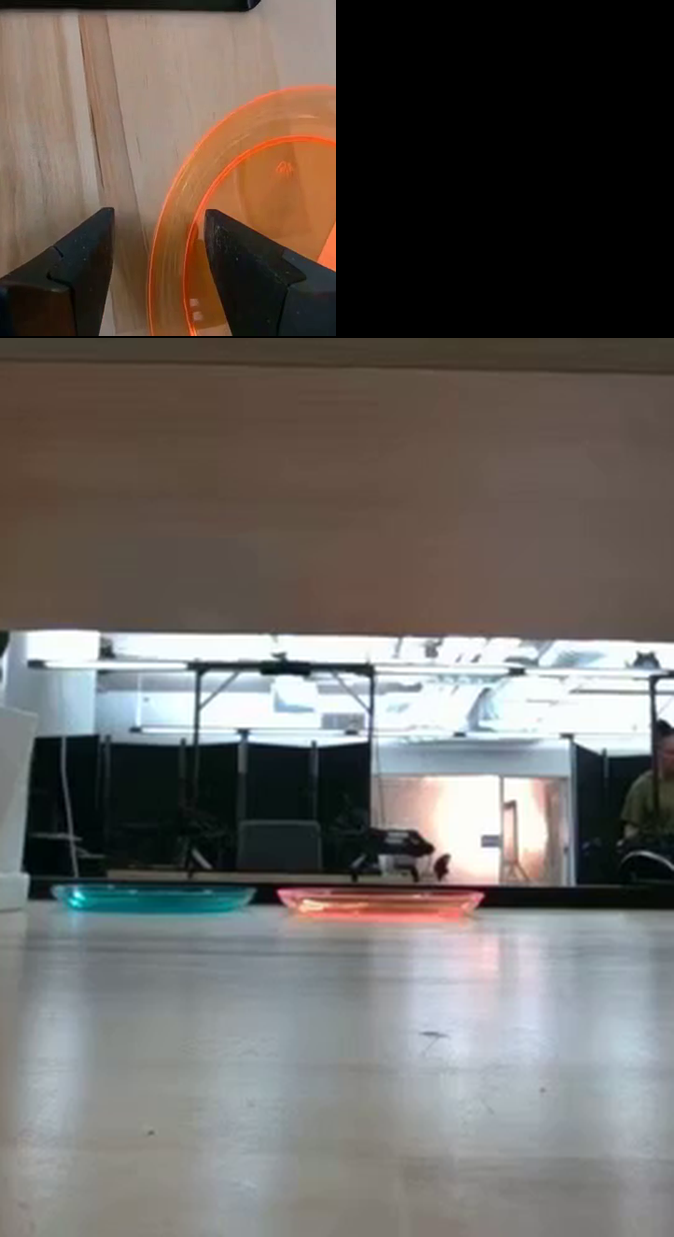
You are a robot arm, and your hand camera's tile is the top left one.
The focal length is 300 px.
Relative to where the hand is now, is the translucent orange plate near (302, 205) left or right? Right.
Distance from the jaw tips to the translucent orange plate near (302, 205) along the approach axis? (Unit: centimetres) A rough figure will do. Approximately 2 centimetres.
